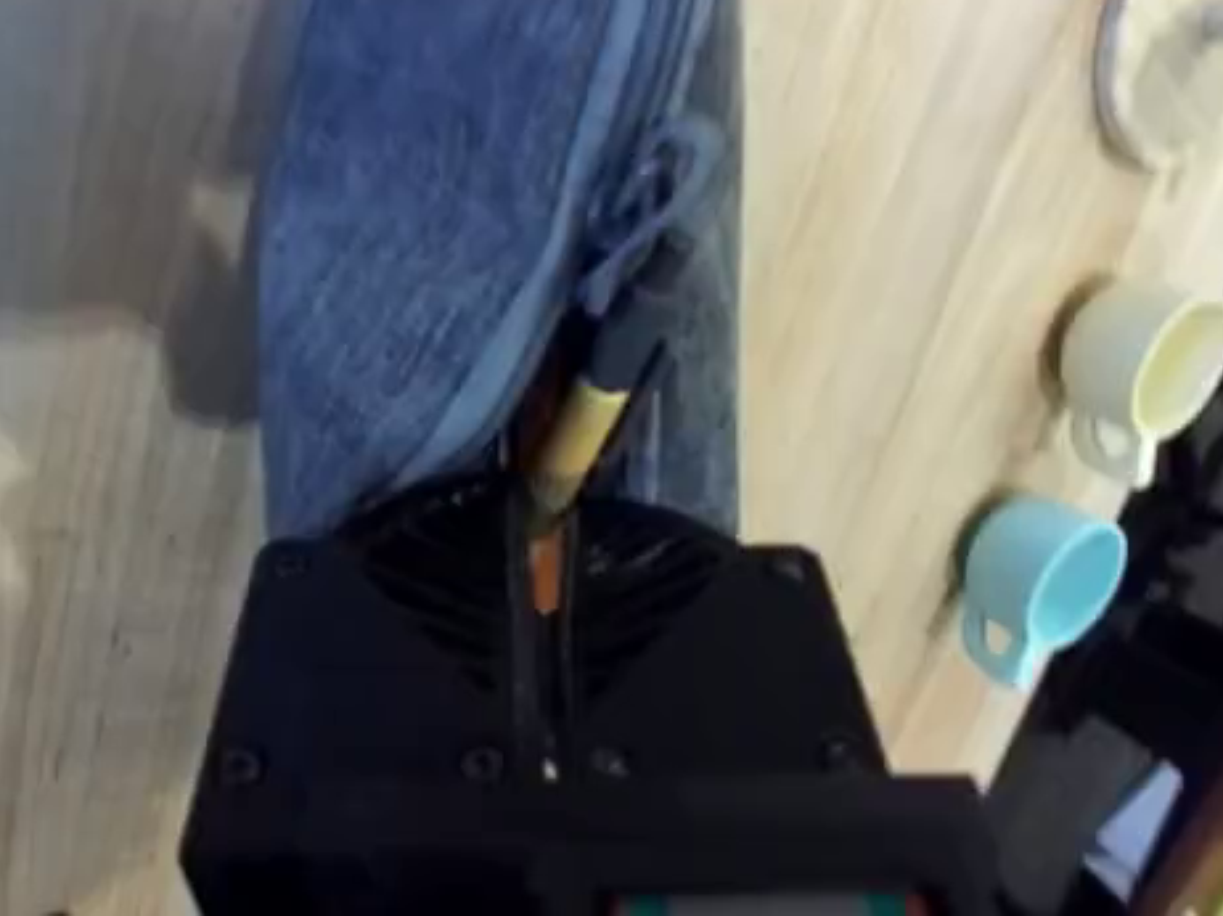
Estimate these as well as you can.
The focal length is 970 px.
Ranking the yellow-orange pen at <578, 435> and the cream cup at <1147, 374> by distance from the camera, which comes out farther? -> The cream cup
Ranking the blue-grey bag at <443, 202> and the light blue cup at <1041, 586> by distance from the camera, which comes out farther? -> The light blue cup
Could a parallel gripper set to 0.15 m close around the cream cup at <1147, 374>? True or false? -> True
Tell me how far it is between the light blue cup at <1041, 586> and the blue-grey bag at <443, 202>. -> Approximately 11.7 in
